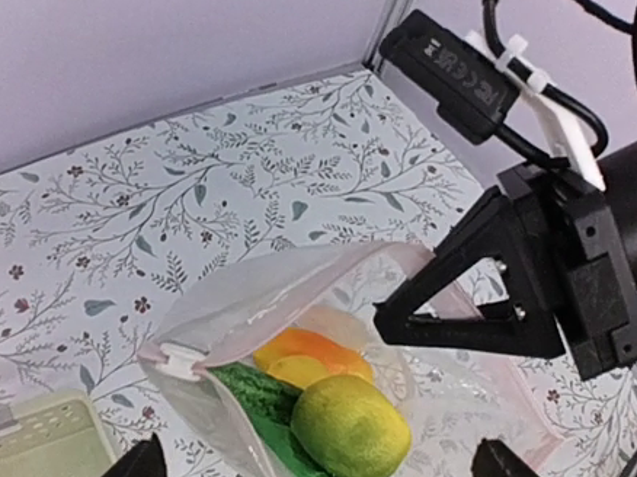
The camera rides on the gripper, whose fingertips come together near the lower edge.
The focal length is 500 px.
To bring the tool in line with the yellow-green fruit at pixel (x=352, y=431), nudge it right.
To center on the cucumber at pixel (x=294, y=453), the arm must translate left.
Along the tool axis, the cucumber at pixel (x=294, y=453) sits beyond the tool tip by 12.1 centimeters.
The forward offset of the yellow-green fruit at pixel (x=352, y=431) from the gripper's fingertips along the approach axis is 11.3 centimeters.
